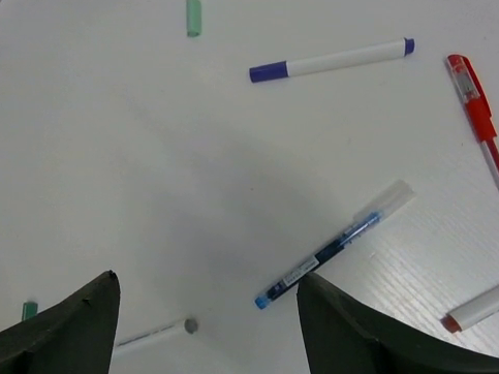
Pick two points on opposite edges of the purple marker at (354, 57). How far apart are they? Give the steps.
Physical span ~ 12.4 cm
Opposite edges: (249, 77), (415, 46)
Span in pixels = sqrt((415 - 249)**2 + (77 - 46)**2) = 169 px
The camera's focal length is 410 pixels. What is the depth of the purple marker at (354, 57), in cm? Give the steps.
Distance = focal length * physical span / span in pixels = 410 * 12.4 / 169 = 30.1 cm
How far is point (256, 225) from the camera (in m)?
0.323
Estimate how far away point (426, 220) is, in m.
0.286
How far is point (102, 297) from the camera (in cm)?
12.5
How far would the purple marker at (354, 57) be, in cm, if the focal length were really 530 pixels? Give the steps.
Distance = focal length * physical span / span in pixels = 530 * 12.4 / 169 = 38.9 cm
